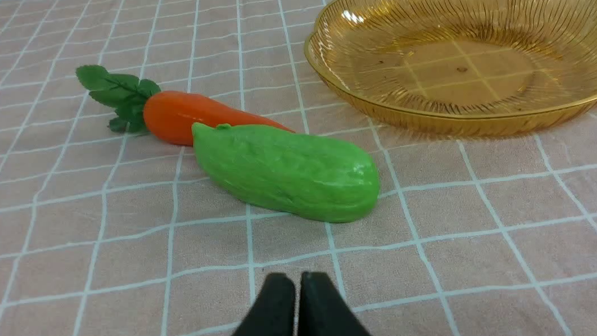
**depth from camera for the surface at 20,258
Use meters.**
The camera's distance to the surface at 20,258 comes out to 0.303 metres.

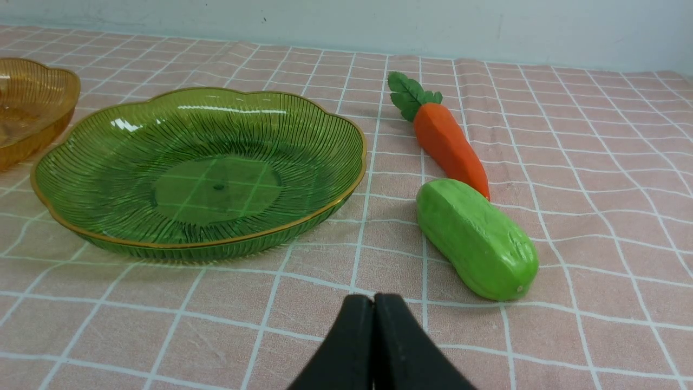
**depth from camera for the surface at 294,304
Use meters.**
The camera's distance to the surface at 294,304 comes out to 0.305 metres.

